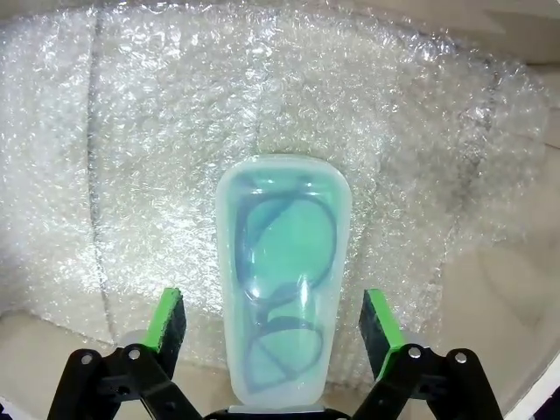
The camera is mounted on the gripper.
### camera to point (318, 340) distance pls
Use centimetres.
16.9 cm.

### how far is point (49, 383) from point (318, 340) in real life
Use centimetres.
19.9 cm.

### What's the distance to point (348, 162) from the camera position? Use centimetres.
15.6 cm.

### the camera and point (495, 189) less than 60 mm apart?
No.

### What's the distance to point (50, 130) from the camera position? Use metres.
0.154 m.

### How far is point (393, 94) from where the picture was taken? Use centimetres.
14.2 cm.

